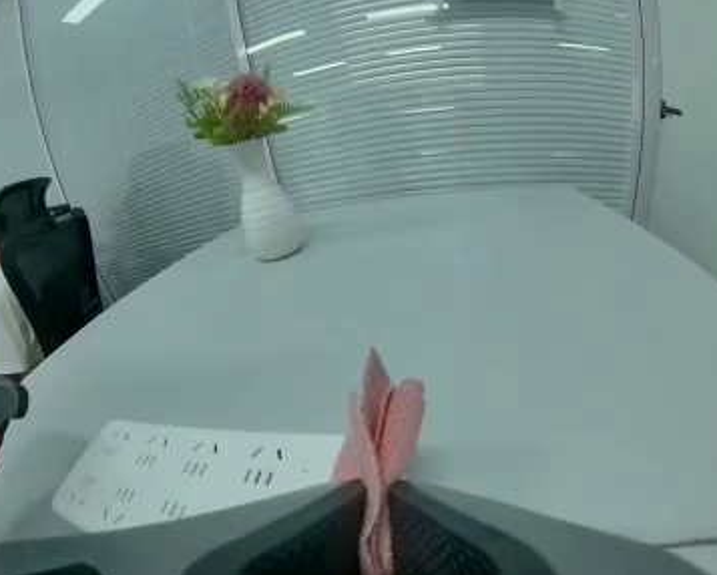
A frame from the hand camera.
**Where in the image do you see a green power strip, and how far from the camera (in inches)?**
not found

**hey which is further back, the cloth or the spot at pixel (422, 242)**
spot at pixel (422, 242)

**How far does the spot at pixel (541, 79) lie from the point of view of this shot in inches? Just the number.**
26.7

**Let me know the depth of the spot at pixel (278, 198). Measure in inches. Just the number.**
20.3

